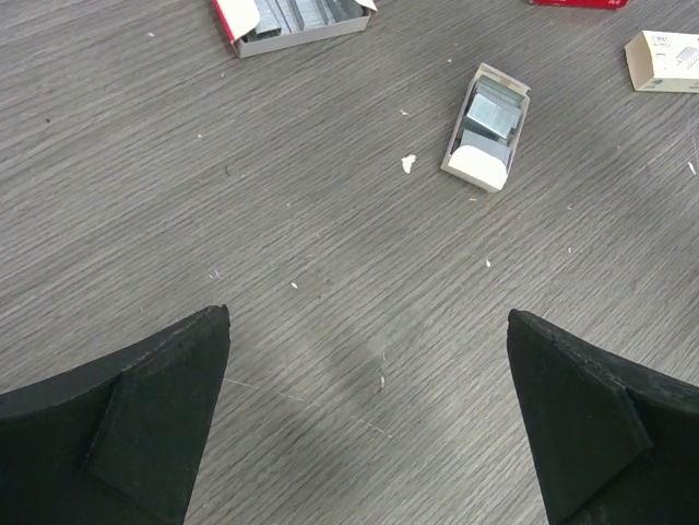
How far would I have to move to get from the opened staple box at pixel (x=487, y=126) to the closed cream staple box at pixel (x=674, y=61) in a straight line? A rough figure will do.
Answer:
It comes to 6 in.
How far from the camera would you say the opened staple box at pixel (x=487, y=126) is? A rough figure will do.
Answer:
Maybe 9 in.
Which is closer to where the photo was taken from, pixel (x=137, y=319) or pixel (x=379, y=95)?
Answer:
Closer: pixel (x=137, y=319)
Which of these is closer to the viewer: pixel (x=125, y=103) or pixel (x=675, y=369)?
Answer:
Pretty sure it's pixel (x=125, y=103).
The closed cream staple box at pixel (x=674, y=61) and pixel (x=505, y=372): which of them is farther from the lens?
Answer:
the closed cream staple box at pixel (x=674, y=61)
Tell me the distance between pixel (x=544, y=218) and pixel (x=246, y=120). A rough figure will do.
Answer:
They're about 6 in apart.
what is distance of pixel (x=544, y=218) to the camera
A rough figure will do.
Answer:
It's 10 in away.
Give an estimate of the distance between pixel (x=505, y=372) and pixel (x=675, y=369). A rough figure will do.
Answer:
About 4 in apart.
